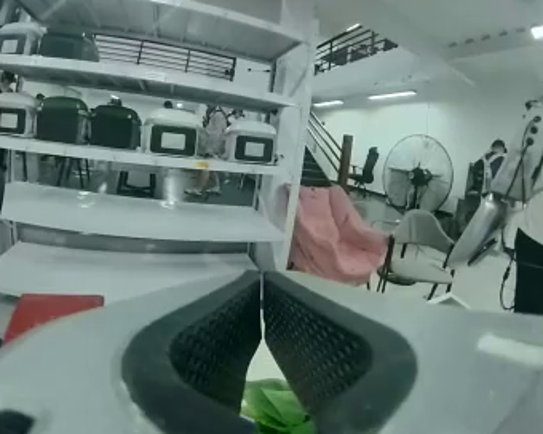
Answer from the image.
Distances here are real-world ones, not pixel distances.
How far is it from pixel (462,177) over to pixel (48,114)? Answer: 535.2 cm
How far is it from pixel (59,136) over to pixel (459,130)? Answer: 533.2 cm
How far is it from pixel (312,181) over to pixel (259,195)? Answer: 297.8 cm
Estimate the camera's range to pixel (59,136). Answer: 98.7 cm
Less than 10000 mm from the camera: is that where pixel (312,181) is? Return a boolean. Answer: True
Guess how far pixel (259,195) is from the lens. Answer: 202.0 cm
